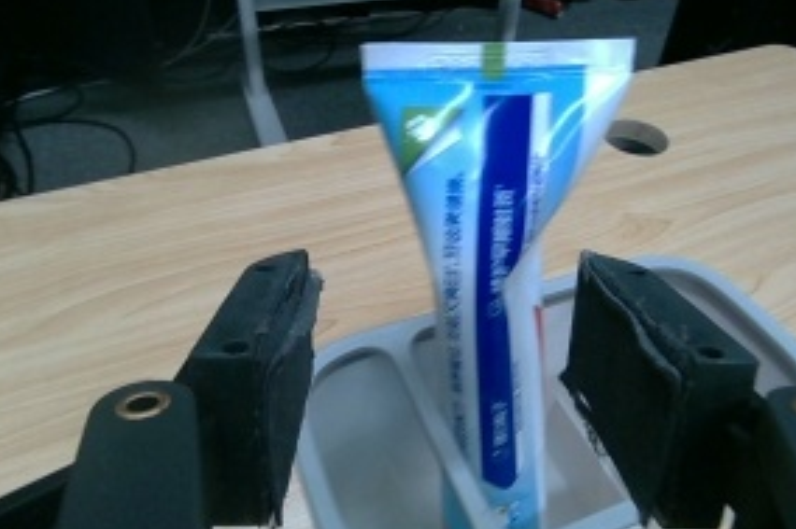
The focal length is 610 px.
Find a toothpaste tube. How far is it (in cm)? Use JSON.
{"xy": [494, 110], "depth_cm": 12.1}
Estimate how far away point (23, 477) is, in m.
0.267
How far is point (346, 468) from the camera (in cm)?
17.6
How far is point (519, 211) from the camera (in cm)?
12.8
